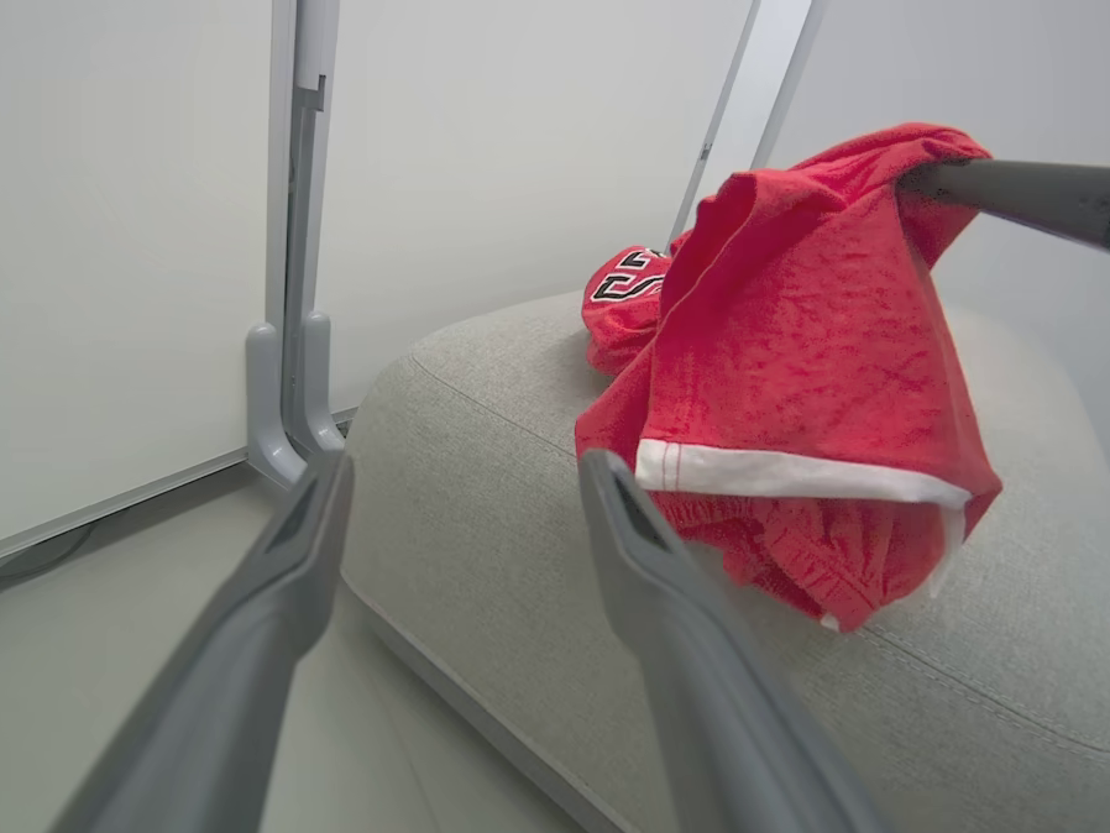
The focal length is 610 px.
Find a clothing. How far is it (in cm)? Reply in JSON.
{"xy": [785, 412], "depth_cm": 22.9}
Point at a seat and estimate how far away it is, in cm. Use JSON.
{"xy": [994, 700], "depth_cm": 27.2}
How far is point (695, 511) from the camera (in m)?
0.252
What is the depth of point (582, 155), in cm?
102.7
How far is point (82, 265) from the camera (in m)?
0.508
